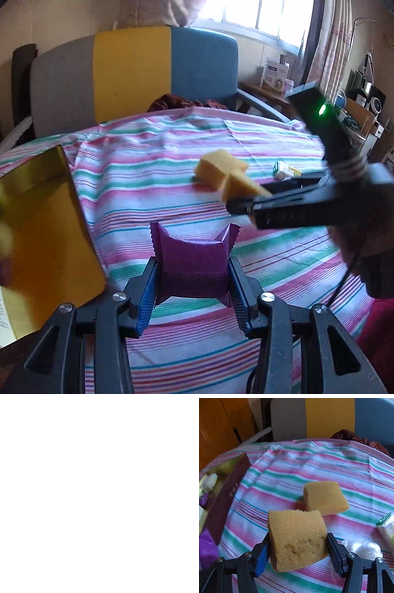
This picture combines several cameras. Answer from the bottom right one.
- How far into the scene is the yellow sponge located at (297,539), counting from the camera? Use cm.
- 9.1 centimeters from the camera.
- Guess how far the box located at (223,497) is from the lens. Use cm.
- Depth: 18.8 centimeters.
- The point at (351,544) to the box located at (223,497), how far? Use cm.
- approx 25.6 centimeters
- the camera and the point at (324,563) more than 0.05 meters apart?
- Yes
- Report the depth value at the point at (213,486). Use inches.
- Approximately 12.2 inches.
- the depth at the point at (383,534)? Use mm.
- That's 115 millimeters.
